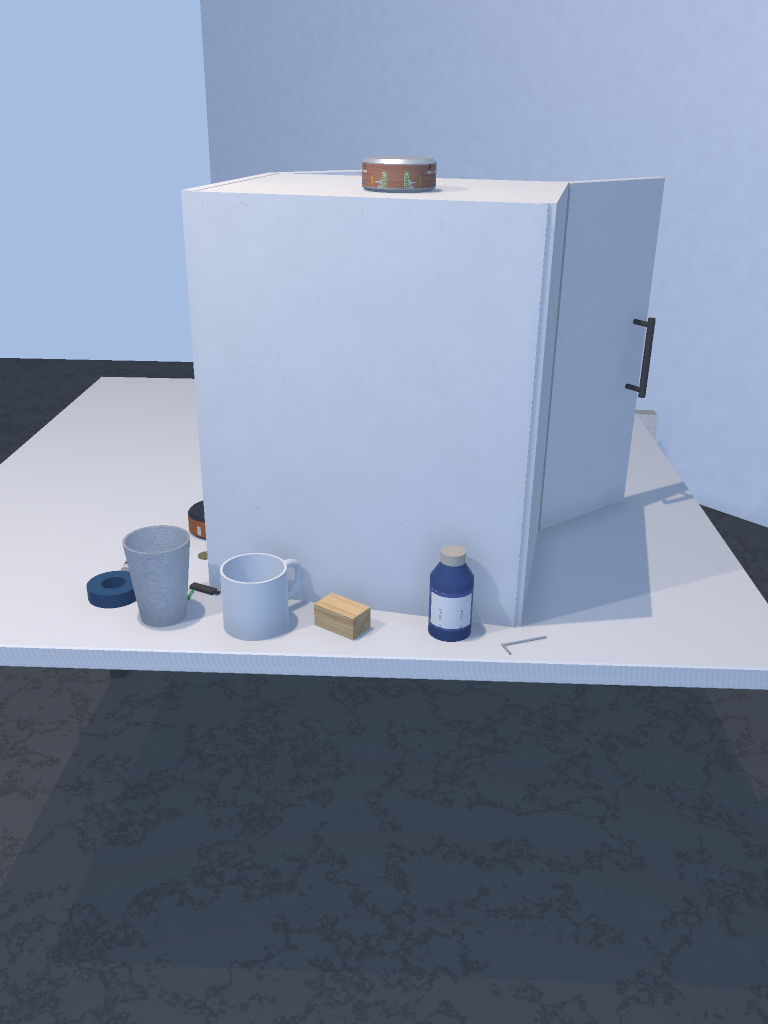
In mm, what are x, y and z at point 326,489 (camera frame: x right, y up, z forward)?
(-70, 28, 1128)

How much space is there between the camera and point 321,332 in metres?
1.050

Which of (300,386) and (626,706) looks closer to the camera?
(300,386)

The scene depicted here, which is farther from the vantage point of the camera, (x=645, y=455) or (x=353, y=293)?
(x=645, y=455)

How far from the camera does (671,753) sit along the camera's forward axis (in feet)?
7.652

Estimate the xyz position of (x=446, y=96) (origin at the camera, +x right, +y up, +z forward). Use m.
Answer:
(0.286, 1.904, 4.229)

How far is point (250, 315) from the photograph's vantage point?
1.061 metres

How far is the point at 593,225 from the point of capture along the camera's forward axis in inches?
49.21

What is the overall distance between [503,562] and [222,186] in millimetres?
554

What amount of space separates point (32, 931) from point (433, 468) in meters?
1.360

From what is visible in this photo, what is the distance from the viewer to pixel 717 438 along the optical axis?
3.652 meters

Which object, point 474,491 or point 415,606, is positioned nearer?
point 474,491

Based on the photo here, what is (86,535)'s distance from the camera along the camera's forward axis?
4.497 feet

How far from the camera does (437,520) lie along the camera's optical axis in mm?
1111

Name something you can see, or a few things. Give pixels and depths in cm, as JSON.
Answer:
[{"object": "can", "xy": [399, 174], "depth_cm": 101.7}, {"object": "cup", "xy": [159, 572], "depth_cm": 109.6}]

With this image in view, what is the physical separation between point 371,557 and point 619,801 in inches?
52.07

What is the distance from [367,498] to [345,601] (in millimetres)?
131

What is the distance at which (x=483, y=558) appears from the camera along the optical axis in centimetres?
111.8
